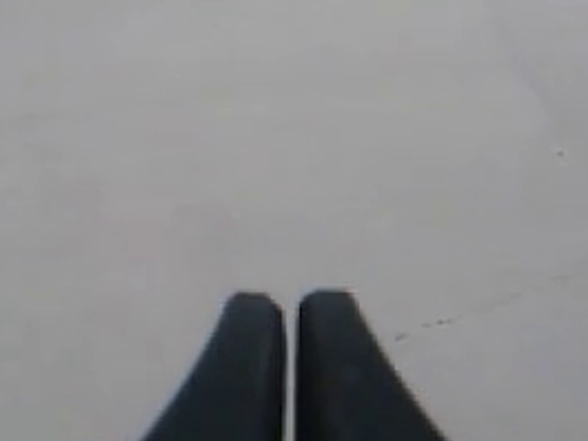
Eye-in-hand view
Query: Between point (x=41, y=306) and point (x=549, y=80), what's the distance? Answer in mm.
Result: 220
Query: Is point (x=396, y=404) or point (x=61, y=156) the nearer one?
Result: point (x=396, y=404)
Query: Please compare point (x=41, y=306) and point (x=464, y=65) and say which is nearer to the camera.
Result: point (x=41, y=306)
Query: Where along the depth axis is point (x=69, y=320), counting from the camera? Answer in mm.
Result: 381
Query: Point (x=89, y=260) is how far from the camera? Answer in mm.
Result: 401
